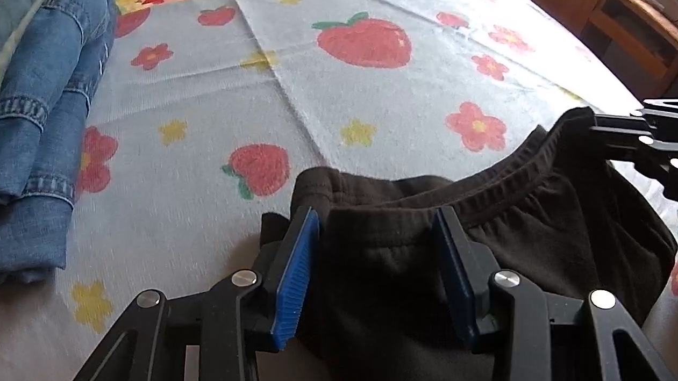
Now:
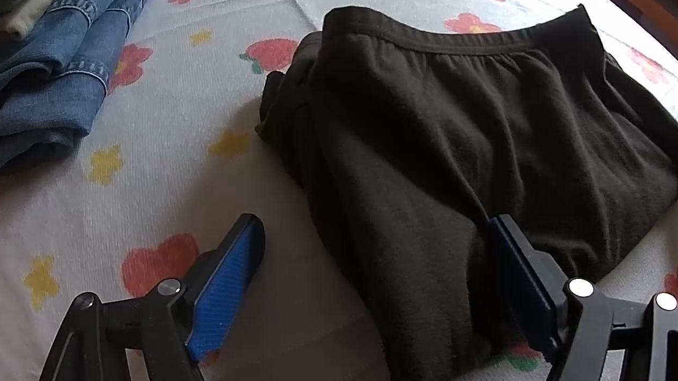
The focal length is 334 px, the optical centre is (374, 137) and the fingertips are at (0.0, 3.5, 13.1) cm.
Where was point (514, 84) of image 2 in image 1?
[542, 232]
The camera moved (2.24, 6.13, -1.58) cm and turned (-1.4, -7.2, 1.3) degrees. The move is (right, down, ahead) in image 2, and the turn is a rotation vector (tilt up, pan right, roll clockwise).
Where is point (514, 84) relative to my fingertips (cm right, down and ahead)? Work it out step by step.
In image 1: (542, 232)
Lens distortion: too large to triangulate
Estimated depth ≈ 14.1 cm
Right of the camera ≈ 6.4 cm
Down from the camera ≈ -2.4 cm
Offset = (right, down, depth) - fingertips = (6.4, -2.4, 14.1) - (0.0, 3.5, 13.1) = (6.4, -5.9, 1.0) cm
Between the fingers? no
